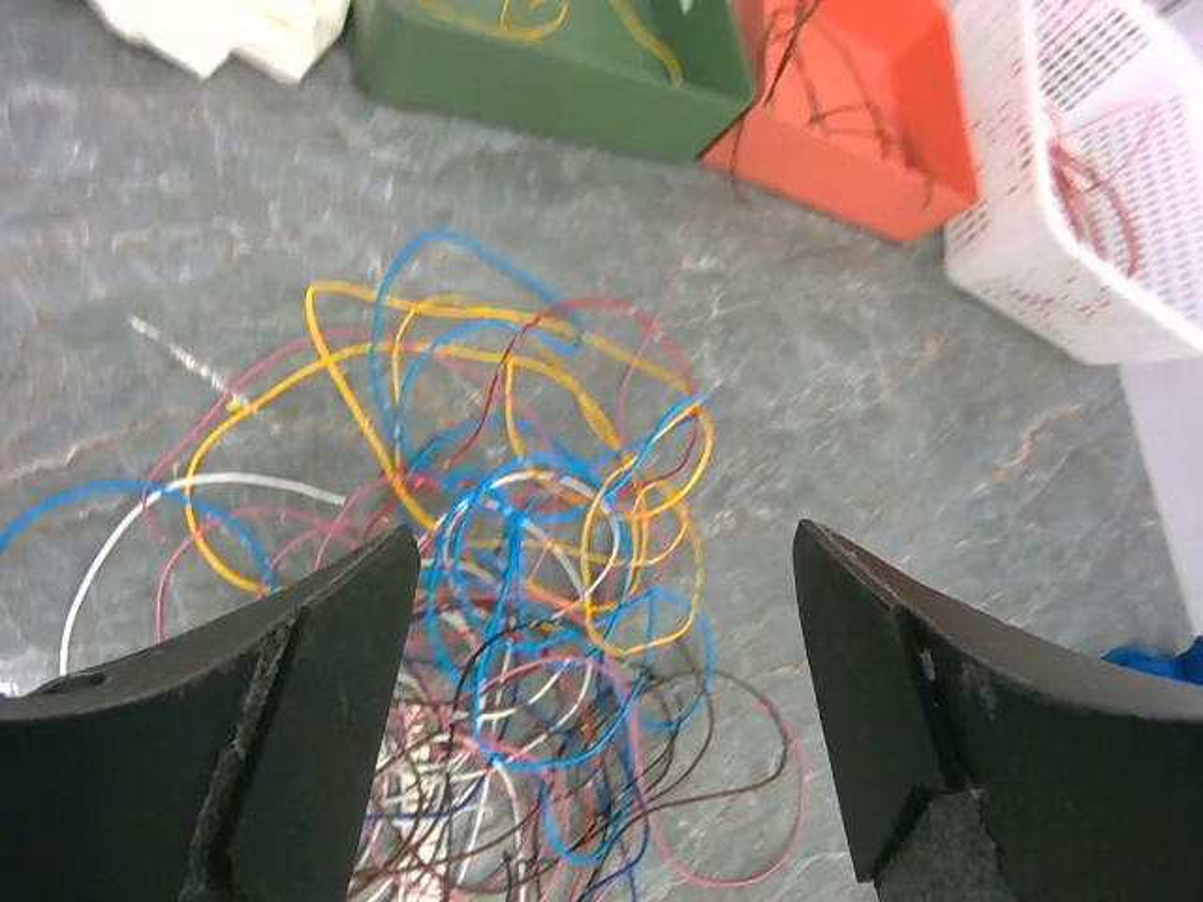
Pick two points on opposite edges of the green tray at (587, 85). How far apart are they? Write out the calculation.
Actual size ≈ 20.5 cm
Edge pixels: (358, 80), (752, 80)
Apparent size = 752 - 358 = 394 px
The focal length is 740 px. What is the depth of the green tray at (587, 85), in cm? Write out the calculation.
Depth = focal length × actual size / apparent size = 740 × 20.5 / 394 = 38.5 cm
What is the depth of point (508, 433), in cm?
34.5
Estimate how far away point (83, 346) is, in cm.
26.9
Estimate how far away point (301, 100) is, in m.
0.337
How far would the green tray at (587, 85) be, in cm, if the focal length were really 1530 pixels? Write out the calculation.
Depth = focal length × actual size / apparent size = 1530 × 20.5 / 394 = 79.6 cm
